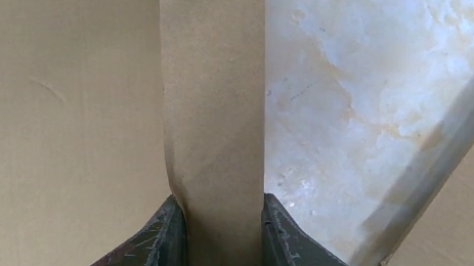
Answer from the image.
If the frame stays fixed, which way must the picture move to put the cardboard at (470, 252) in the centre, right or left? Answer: left
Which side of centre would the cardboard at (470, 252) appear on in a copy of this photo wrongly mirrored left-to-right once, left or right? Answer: left
